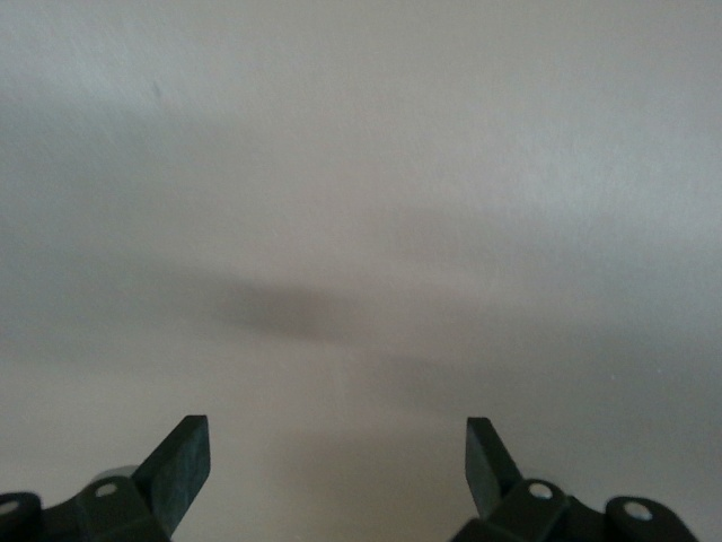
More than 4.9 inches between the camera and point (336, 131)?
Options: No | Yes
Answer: Yes
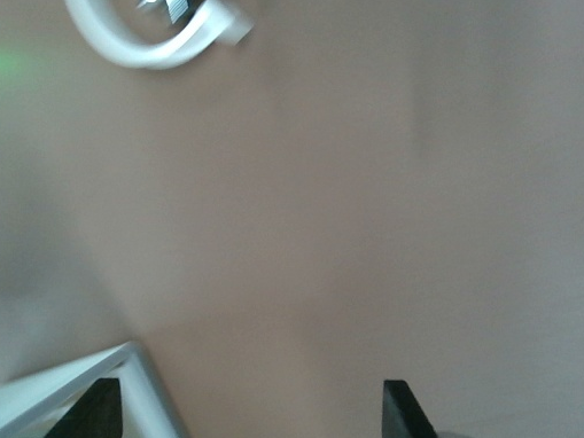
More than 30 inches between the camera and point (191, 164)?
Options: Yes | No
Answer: No
